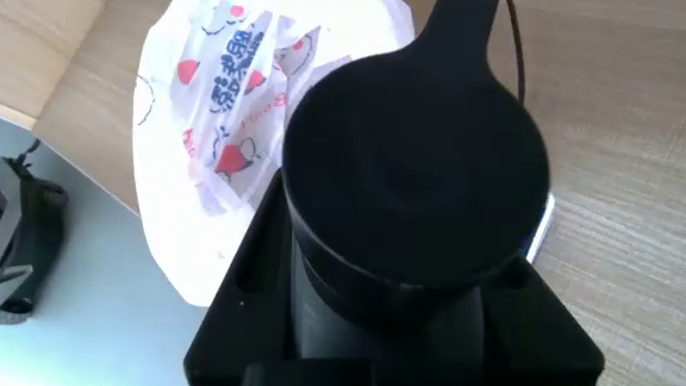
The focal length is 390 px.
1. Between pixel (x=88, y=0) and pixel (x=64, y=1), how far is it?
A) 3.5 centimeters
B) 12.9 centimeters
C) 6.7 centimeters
A
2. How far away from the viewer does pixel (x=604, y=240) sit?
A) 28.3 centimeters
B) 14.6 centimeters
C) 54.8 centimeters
A
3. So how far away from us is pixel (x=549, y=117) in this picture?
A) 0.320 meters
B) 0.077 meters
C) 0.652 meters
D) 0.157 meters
A
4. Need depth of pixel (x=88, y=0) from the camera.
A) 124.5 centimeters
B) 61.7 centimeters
B
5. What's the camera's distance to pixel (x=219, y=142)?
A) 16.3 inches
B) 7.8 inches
A
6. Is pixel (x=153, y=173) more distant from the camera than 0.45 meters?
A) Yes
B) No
B
